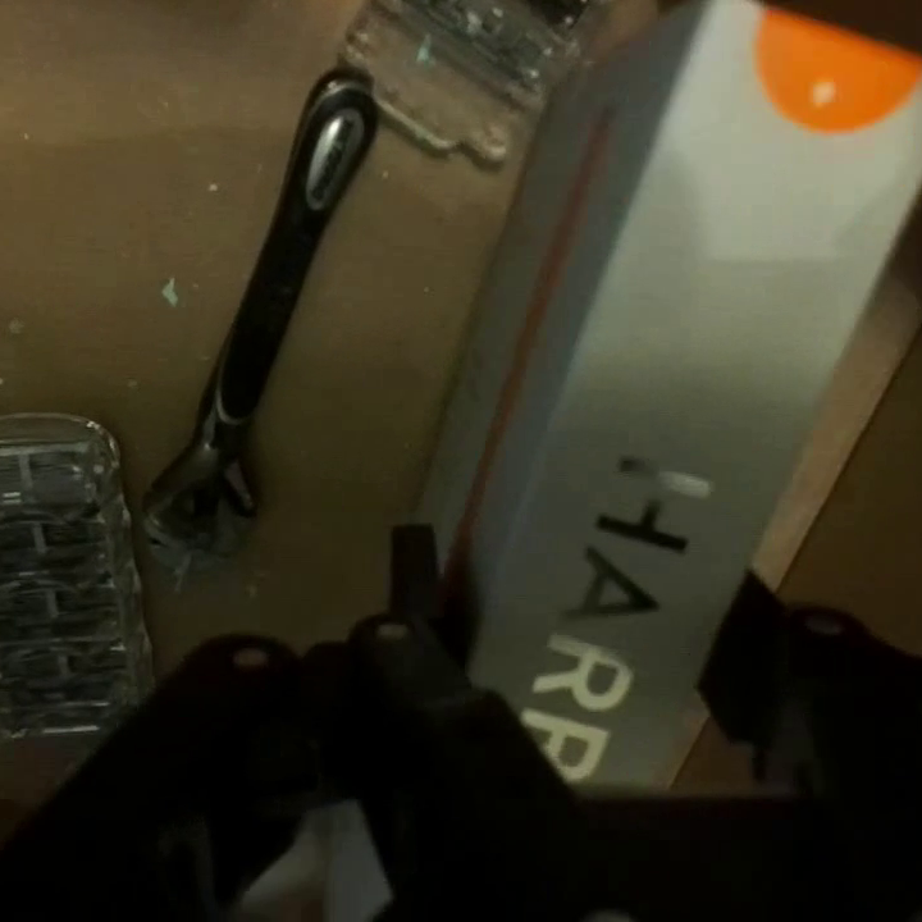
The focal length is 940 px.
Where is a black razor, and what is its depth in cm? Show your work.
Location: (268, 293)
Edges: (176, 568), (371, 82)
Apparent size = √((371 − 176)² + (568 − 82)²) = 524 px
Actual size ≈ 12.6 cm
Depth = focal length × actual size / apparent size = 940 × 12.6 / 524 = 22.6 cm
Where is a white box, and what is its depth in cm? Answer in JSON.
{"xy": [716, 320], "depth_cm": 12.4}
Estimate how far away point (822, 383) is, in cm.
12.6
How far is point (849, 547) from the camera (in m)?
0.236
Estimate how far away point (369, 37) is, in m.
0.216
